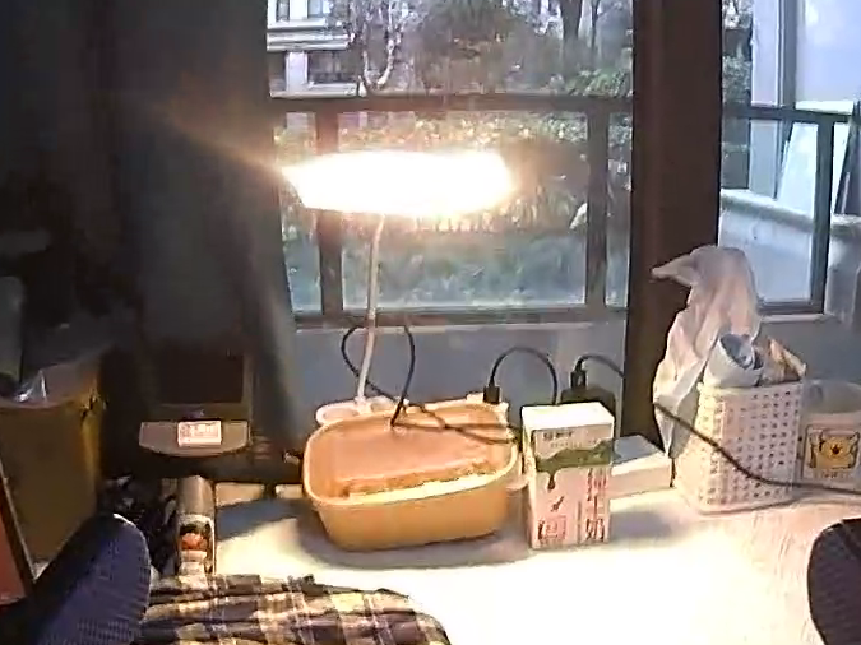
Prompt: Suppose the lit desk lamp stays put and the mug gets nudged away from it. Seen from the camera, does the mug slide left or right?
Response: right

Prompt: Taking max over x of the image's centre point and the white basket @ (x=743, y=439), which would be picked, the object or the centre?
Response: the object

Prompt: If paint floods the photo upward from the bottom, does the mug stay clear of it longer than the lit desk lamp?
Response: no

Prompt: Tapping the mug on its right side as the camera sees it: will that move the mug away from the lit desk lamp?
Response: no

